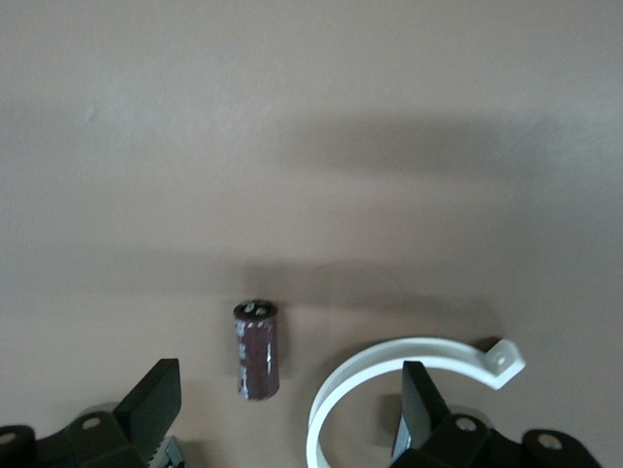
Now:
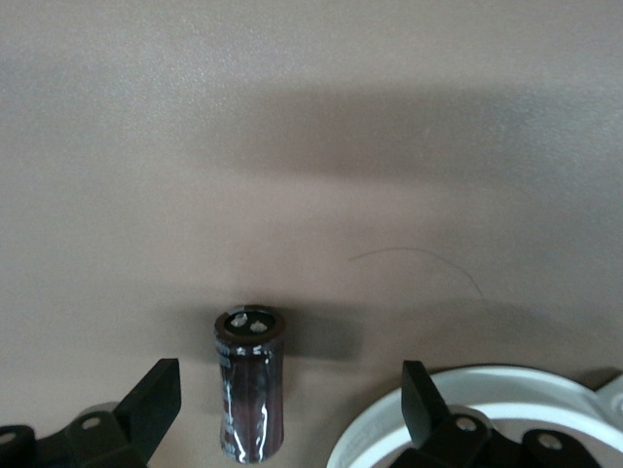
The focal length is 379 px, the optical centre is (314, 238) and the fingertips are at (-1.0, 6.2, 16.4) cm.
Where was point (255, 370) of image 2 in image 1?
[260, 337]
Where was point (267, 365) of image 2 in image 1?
[267, 333]
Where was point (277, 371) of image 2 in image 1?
[273, 339]
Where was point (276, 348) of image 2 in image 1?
[272, 324]
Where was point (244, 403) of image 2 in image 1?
[253, 358]
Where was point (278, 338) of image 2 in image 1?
[274, 317]
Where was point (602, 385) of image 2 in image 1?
[489, 348]
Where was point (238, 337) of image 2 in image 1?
[248, 317]
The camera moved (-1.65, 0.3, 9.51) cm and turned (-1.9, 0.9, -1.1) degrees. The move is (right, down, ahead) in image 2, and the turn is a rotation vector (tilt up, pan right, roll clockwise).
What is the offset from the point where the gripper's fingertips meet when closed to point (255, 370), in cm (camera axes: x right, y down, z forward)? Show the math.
In image 1: (260, 337)
Lens distortion: small
With the camera's turn undone = (260, 337) rotated by (1.9, -0.9, 1.1) degrees = (253, 323)
Parallax in y = 323 - 370 = -47 px
Pixels from centre = 323 - 238 = 85 px
Depth = (focal length * move down - pixels from centre * move ahead) / parallax = (379 * 0.3 - 85 * 9.51) / (-47) = (113.7 - 808.35) / (-47) = -694.65 / (-47) = 14.8 cm
Right of the camera = (x - centre x) * depth / focal length = (255 - 314) * 14.8 / 379 = -2.3 cm
Down from the camera = (y - centre y) * depth / focal length = (370 - 238) * 14.8 / 379 = 5.2 cm
From the fingertips = (right, down, depth) - fingertips = (-2.3, 5.2, 14.8) - (-1.0, 6.2, 16.4) = (-1.3, -1.0, -1.6) cm
Between the fingers? maybe
